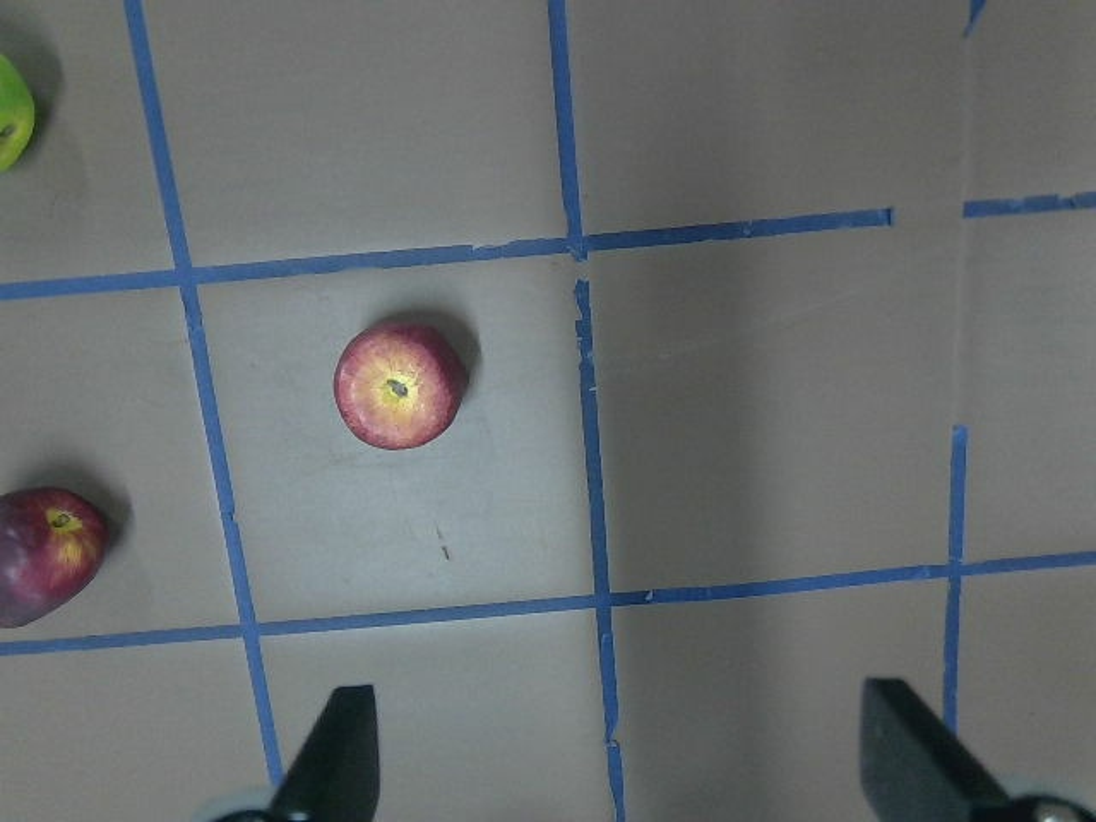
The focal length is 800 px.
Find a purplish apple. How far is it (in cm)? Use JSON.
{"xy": [45, 553], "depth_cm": 47.2}
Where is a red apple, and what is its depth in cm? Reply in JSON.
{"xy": [399, 386], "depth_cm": 45.6}
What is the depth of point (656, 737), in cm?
59.1
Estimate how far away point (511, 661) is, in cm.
57.4
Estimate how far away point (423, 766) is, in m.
0.595
